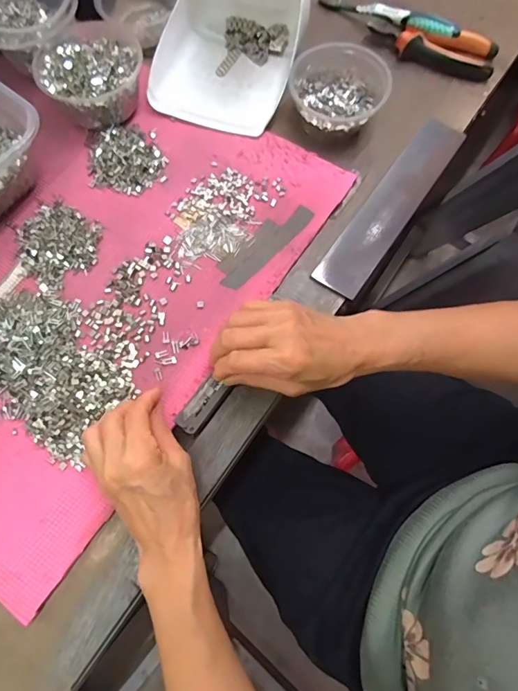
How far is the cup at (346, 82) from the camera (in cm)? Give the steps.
Edge pixels: (288, 86), (392, 86)
True size ~ 11.6 cm
Size in pixels = 392 - 288 = 104 px
Focal length ~ 430 px
Distance from the camera = focal length * true size / size in pixels = 430 * 11.6 / 104 = 48.0 cm
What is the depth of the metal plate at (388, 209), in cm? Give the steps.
Edge pixels: (449, 127), (330, 289)
True size ~ 21.7 cm
Size in pixels = sqrt((449 - 330)**2 + (289 - 127)**2) = 201 px
Distance from the camera = focal length * true size / size in pixels = 430 * 21.7 / 201 = 46.4 cm
